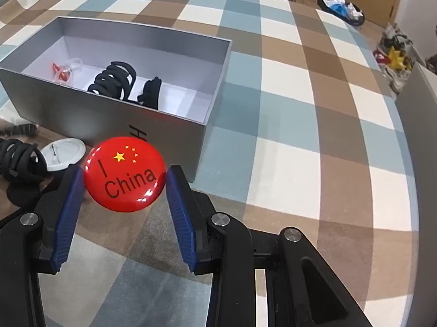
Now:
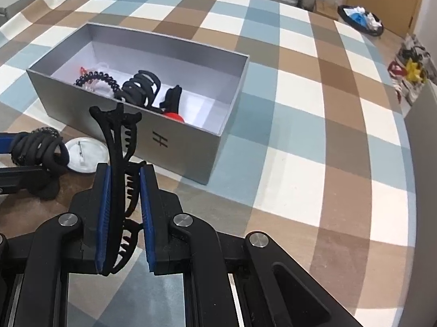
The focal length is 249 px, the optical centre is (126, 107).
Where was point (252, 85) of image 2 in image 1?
[235, 75]
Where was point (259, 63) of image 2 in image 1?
[242, 52]
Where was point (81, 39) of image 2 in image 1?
[52, 34]
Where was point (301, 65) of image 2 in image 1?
[286, 53]
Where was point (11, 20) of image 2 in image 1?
out of view
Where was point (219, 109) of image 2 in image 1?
[202, 100]
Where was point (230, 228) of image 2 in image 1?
hidden
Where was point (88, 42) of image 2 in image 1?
[60, 37]
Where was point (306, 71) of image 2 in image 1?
[291, 58]
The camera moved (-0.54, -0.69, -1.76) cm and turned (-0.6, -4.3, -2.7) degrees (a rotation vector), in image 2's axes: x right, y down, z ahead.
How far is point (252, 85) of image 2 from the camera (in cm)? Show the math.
In image 1: (235, 75)
Lens distortion: too large to triangulate
Estimated depth: about 25.4 cm
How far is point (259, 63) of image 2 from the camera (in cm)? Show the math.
In image 1: (242, 52)
Lens distortion: too large to triangulate
Estimated depth: about 27.9 cm
